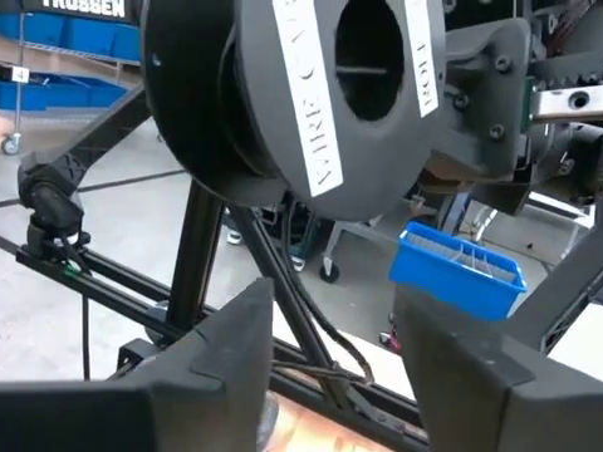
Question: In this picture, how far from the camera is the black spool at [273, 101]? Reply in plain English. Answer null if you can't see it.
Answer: From the viewpoint of this photo, the black spool at [273, 101] is 65 mm away.

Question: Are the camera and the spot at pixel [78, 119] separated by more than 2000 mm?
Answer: yep

